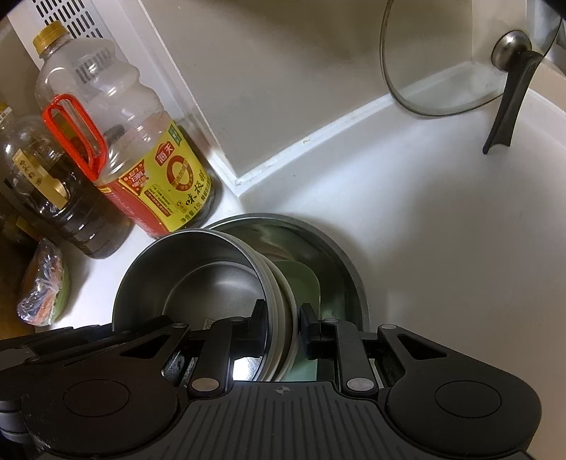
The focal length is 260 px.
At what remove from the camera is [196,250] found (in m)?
0.17

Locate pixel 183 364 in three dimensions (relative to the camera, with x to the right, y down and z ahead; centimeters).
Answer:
(-3.2, 3.9, 7.7)

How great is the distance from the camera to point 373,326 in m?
0.21

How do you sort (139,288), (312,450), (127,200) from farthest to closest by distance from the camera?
(127,200), (139,288), (312,450)

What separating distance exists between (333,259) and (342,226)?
66mm

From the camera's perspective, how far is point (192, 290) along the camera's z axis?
17.6cm

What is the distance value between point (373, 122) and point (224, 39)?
0.628ft

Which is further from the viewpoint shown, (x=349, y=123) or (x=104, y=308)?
(x=104, y=308)

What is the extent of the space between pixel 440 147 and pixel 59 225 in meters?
0.53

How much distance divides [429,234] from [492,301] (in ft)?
0.30

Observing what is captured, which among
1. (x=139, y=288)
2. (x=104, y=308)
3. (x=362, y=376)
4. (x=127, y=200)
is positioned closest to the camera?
(x=362, y=376)

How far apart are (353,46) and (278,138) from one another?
127 mm

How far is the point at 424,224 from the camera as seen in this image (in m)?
0.24

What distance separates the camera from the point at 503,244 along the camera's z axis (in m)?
0.20

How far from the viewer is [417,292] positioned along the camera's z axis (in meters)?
0.21

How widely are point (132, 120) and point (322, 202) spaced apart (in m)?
0.22

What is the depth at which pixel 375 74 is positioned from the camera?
0.24 meters

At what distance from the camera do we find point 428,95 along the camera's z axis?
0.926 ft

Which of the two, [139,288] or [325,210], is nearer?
[139,288]

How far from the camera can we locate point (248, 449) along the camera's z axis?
0.04 m

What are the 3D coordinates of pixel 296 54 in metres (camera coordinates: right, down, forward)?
(0.013, -0.165, 0.186)

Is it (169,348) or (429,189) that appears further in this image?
(429,189)

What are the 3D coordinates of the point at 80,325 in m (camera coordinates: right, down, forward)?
(-0.295, 0.117, 0.299)
